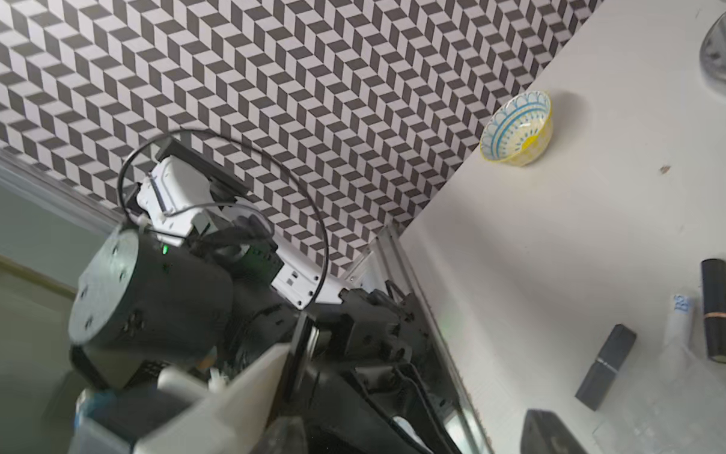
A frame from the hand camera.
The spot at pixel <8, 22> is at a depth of 0.540 metres.
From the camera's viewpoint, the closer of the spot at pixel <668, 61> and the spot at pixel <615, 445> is the spot at pixel <615, 445>.
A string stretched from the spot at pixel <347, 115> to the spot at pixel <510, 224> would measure 0.319 metres.
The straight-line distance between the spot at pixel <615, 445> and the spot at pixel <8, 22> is 0.815 metres.
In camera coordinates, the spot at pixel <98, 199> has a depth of 0.673 metres.
